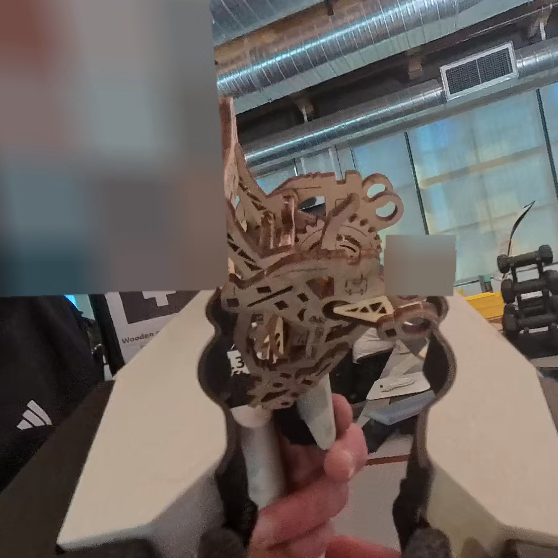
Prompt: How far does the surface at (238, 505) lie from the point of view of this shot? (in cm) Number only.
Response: 7.4

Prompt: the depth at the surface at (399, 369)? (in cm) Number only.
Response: 109.1

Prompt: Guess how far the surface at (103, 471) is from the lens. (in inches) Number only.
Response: 2.8

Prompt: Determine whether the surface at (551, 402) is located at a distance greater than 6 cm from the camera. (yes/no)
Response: Yes.

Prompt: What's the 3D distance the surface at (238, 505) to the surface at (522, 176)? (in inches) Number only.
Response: 218.4

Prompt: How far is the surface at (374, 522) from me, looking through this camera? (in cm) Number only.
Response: 46.0

